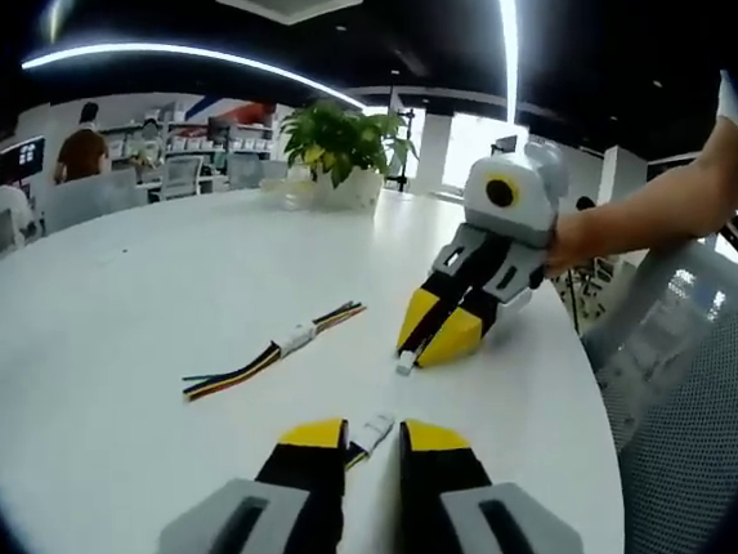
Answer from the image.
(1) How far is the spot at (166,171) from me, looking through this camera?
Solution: roughly 2.00 meters
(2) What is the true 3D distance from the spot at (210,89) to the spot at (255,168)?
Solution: roughly 3.47 meters
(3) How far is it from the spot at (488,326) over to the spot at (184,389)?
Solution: roughly 0.19 meters
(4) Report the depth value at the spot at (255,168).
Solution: roughly 2.80 meters
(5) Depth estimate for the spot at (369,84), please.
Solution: roughly 4.69 meters
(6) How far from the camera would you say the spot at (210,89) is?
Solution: roughly 3.89 meters
